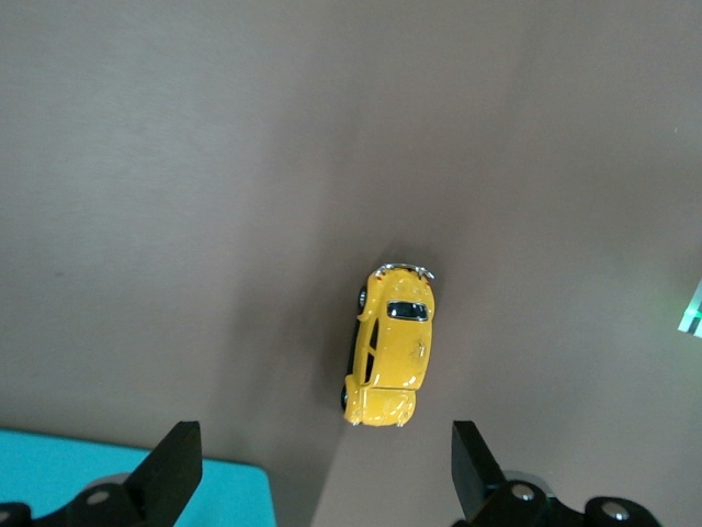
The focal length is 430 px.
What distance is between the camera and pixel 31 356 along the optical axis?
0.239 metres

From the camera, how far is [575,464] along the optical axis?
34.7cm

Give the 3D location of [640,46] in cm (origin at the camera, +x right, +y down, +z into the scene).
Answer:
(19.4, -15.0, 28.6)

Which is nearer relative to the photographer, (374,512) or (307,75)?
(307,75)

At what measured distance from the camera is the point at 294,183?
0.830ft

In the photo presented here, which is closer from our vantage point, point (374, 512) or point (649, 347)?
point (374, 512)

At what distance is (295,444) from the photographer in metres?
0.287

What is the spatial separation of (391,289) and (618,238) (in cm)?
18.8

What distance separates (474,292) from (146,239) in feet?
0.693

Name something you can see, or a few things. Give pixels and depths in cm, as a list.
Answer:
- bin (110, 469): 23.6 cm
- car (391, 349): 24.6 cm

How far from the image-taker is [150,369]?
255 mm

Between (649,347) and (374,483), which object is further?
(649,347)

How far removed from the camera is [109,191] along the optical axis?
232mm

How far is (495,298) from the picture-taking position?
0.299 meters

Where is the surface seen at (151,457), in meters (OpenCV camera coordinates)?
(-0.059, 0.055, 0.123)

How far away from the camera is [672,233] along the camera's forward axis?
32.4 centimetres

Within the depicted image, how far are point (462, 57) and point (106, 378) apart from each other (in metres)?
0.289
